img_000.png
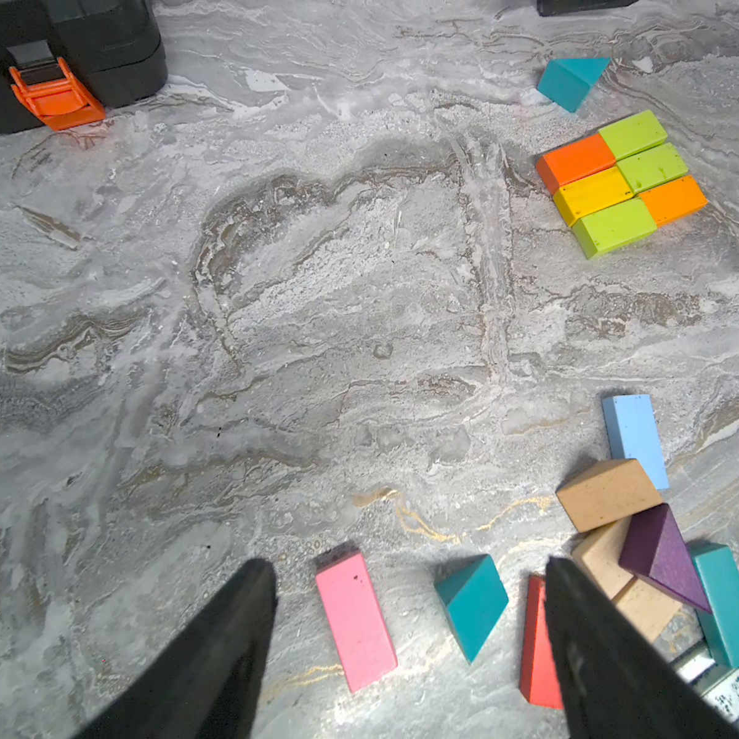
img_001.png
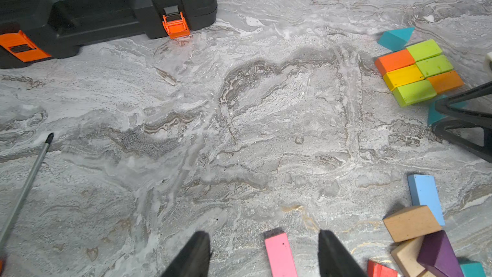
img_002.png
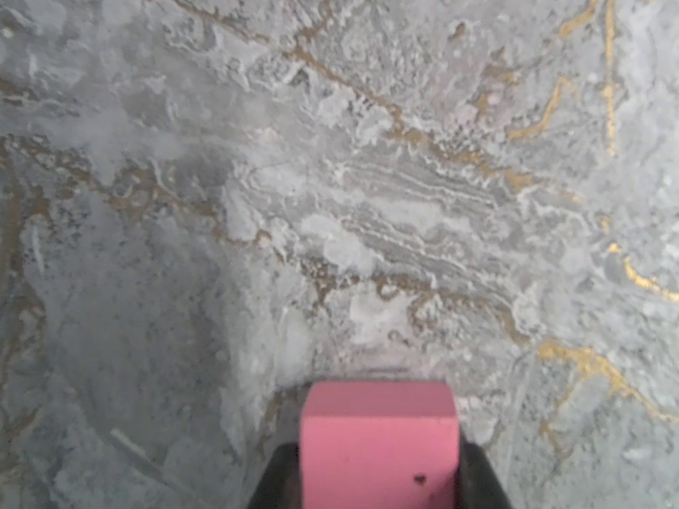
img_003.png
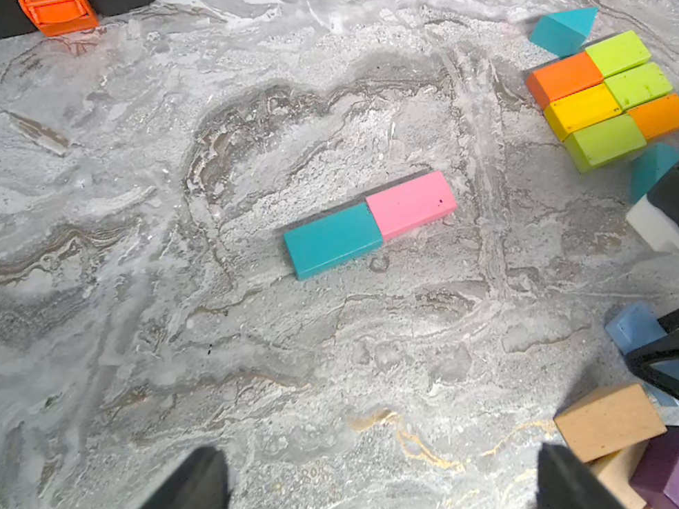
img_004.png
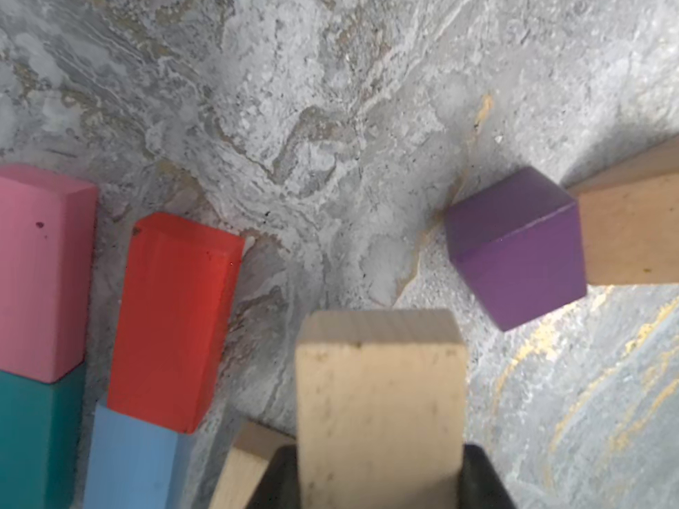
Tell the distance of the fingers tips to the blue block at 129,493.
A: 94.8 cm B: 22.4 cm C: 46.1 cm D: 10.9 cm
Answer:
D: 10.9 cm
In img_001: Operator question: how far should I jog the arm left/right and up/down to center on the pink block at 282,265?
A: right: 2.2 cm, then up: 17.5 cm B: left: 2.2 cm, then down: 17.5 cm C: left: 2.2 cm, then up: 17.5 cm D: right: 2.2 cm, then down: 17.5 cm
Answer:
D: right: 2.2 cm, then down: 17.5 cm
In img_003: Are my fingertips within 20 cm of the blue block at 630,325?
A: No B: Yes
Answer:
A: No
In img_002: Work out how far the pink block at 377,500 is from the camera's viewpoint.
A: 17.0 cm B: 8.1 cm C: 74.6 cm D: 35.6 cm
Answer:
B: 8.1 cm
